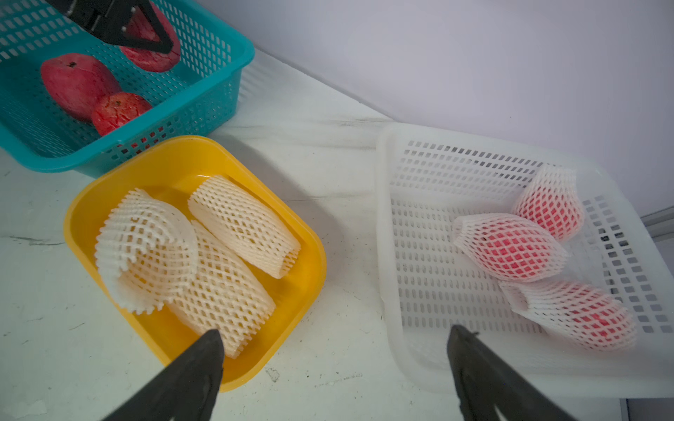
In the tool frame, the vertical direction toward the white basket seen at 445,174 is down.
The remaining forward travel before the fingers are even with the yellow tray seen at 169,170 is 22.1 cm.
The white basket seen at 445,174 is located 32.7 cm from the end effector's fingertips.
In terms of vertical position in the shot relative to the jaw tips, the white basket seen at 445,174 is further up.
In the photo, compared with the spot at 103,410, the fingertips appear higher.
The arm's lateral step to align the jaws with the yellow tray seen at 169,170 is 20.8 cm left.
